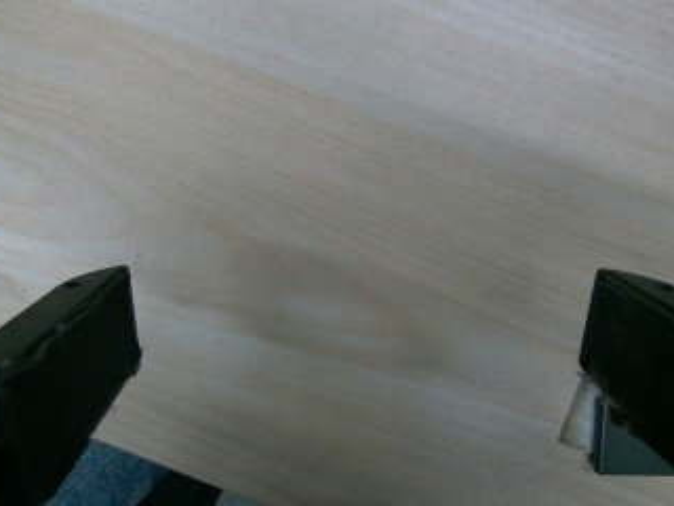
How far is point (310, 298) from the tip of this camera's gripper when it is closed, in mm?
13

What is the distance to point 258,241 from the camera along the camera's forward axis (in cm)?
11.7

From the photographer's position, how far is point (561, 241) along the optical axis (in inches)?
4.57

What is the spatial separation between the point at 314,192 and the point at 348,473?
76mm

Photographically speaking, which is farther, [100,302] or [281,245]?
[281,245]

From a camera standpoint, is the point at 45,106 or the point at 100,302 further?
the point at 45,106

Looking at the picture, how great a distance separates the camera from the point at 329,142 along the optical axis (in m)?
0.114

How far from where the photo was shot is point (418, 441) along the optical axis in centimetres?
12.3

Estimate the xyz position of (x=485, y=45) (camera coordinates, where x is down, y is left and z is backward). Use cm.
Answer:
(-5.0, -3.5, -11.1)

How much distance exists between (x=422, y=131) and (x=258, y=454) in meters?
0.095

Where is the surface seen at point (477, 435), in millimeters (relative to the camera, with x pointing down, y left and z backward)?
(48, -37, -122)

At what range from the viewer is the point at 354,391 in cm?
12.1

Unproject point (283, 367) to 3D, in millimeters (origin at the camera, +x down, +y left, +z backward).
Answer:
(30, 14, -121)

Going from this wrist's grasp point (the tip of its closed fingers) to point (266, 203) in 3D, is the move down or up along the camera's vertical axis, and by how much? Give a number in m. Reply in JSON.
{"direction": "up", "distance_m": 0.019}

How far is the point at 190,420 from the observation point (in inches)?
4.85

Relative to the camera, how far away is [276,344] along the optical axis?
12.0cm

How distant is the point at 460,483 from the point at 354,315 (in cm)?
5.4

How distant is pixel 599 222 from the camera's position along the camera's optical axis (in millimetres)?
115

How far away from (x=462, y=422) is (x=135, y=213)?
0.333 ft

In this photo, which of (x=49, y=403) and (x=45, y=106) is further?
(x=45, y=106)

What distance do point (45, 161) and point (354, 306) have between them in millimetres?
89

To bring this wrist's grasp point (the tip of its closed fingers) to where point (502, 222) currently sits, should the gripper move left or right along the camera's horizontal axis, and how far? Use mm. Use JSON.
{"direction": "right", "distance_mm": 38}

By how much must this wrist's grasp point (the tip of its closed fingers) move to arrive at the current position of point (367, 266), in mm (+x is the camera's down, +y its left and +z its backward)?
(-3, -4, -5)

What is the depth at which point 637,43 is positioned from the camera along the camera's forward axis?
0.110 metres

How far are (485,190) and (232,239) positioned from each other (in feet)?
0.212
